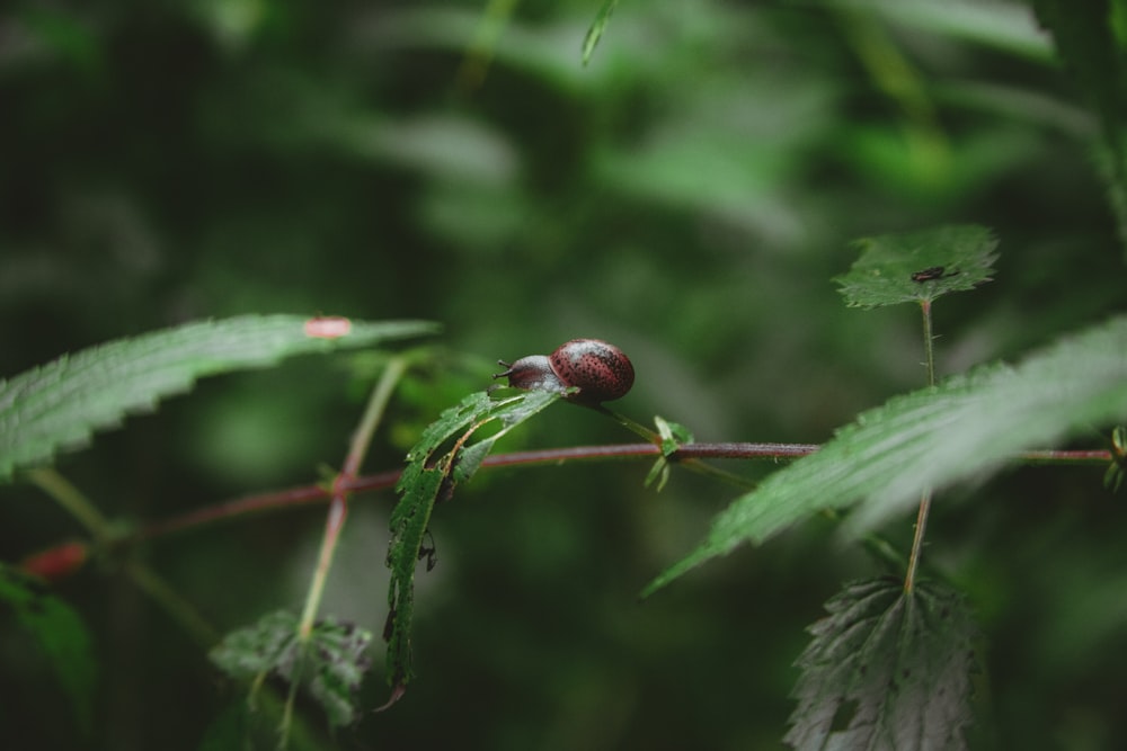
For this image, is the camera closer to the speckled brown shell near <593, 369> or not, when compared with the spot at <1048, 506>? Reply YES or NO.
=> YES.
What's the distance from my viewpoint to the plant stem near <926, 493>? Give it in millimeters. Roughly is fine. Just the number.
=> 197
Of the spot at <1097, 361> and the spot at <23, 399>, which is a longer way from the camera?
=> spot at <23, 399>
